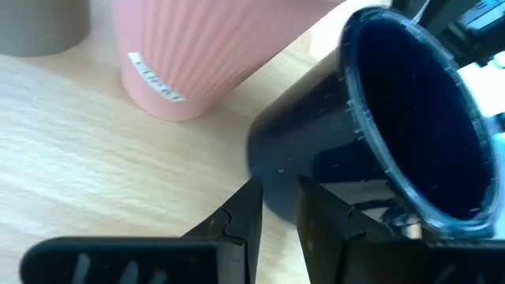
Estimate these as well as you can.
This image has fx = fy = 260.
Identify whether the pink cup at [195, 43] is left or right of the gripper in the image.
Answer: left
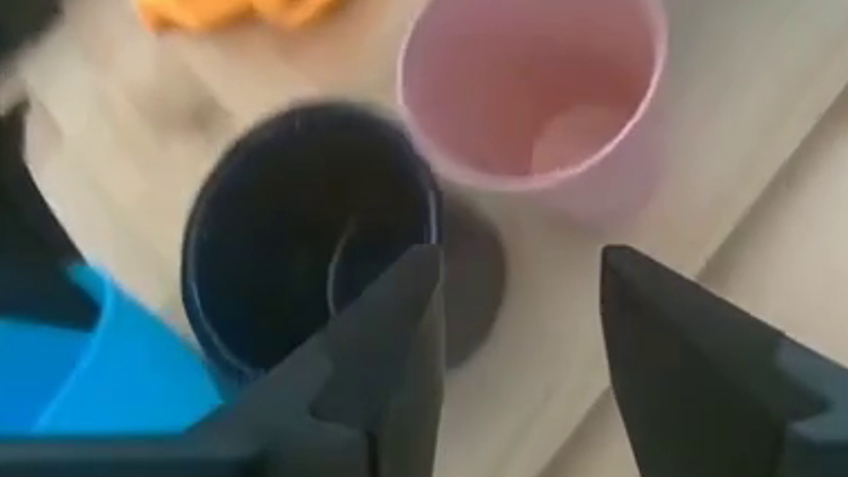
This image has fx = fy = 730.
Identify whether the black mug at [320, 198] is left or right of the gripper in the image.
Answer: left
